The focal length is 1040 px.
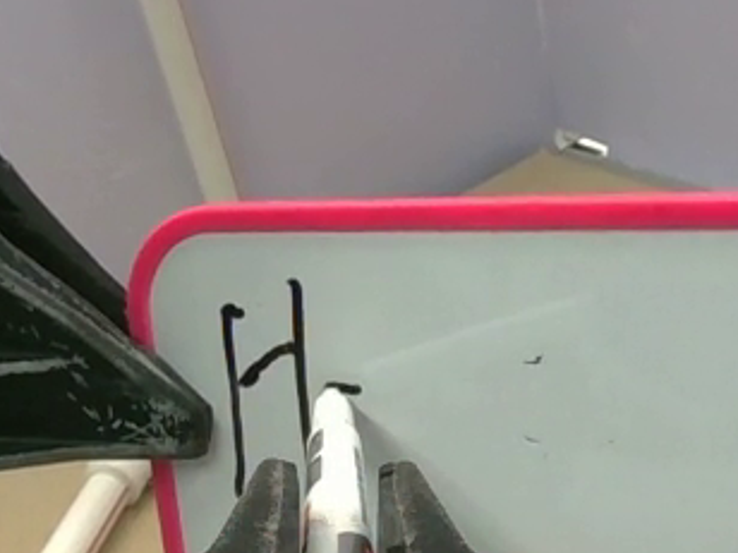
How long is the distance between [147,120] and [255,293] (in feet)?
1.60

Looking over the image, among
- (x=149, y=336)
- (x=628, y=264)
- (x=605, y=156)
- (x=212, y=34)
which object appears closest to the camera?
(x=628, y=264)

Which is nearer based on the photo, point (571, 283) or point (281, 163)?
point (571, 283)

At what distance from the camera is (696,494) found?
194 mm

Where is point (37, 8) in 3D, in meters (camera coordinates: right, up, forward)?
(-0.196, 0.157, 0.625)

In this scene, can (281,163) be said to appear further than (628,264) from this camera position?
Yes

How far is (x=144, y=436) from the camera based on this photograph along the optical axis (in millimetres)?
231

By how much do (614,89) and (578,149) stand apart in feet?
0.24

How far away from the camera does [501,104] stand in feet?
2.79

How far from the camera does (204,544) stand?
251 mm

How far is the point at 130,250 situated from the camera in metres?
0.71

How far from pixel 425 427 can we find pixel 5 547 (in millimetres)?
443

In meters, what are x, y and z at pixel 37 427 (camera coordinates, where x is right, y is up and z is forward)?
(-0.074, -0.034, 0.228)

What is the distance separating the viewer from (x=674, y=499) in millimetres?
196

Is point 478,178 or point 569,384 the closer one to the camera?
point 569,384

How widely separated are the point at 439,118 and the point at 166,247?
1.981ft

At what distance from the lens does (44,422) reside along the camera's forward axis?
22.8 cm

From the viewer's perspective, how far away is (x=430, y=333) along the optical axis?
0.693 feet

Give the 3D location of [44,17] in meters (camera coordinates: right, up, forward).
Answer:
(-0.193, 0.152, 0.629)

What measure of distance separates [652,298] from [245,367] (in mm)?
92

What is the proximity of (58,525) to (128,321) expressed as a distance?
388 mm

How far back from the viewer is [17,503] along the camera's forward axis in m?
0.61

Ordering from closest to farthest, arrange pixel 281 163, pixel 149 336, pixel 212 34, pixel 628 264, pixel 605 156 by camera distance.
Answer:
pixel 628 264 < pixel 149 336 < pixel 212 34 < pixel 281 163 < pixel 605 156
